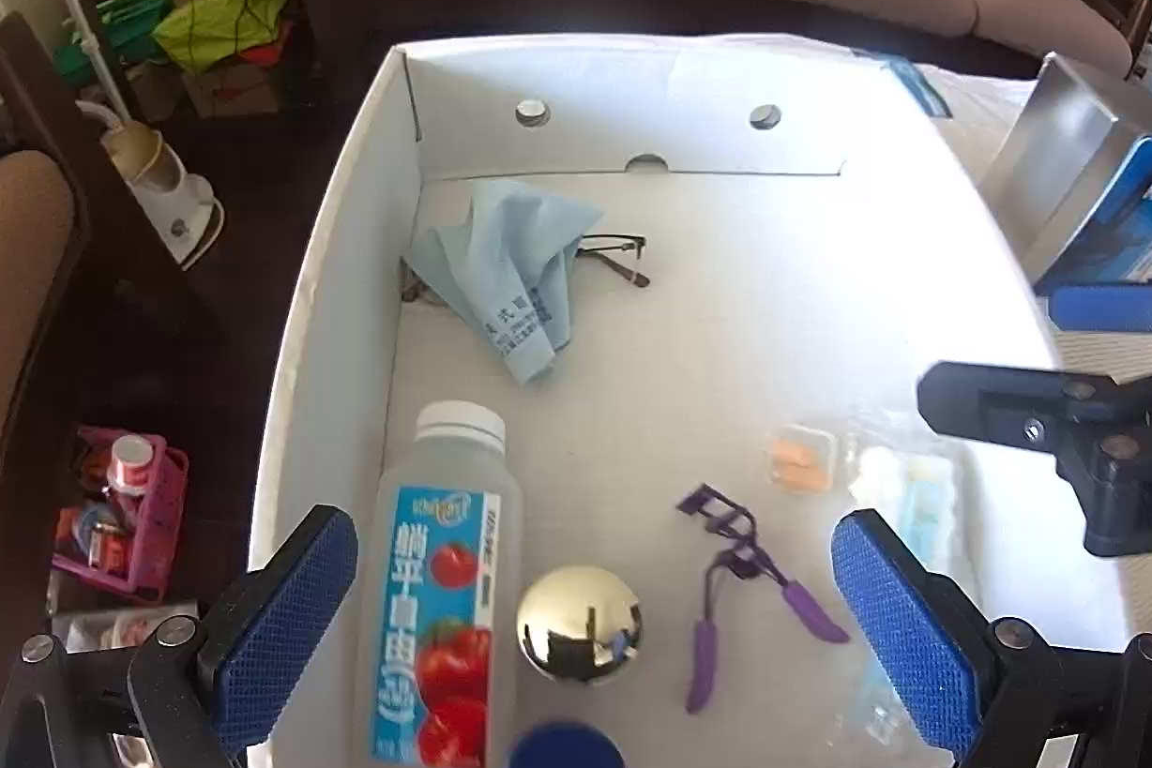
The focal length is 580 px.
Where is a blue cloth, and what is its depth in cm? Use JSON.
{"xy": [496, 279], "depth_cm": 28.0}
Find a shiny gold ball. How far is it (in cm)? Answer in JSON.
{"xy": [578, 624], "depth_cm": 19.4}
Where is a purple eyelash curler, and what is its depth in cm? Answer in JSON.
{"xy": [813, 613], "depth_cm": 22.7}
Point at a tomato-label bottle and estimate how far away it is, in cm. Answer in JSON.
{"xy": [445, 589], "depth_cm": 19.2}
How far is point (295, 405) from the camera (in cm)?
16.8
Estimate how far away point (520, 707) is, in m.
0.205
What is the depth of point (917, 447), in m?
0.279
